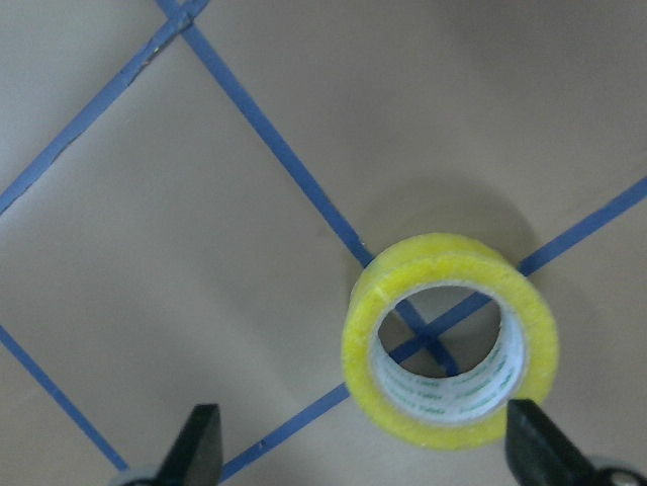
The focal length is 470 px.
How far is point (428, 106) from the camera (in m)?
0.288
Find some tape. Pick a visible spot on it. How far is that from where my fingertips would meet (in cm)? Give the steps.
Where the fingertips would meet: pixel (360, 412), depth ≈ 16.0 cm
Tape: pixel (455, 412), depth ≈ 28.0 cm
Forward = object depth − fingertip depth = 28.0 − 16.0 = 12.0 cm
Right of the fingertips ≈ 6.5 cm
Down from the fingertips ≈ 4.3 cm
Distance = √(forward² + right² + down²) = √(12.0² + 6.5² + 4.3²) = 14.3 cm
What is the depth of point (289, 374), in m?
0.339
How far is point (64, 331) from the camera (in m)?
0.352
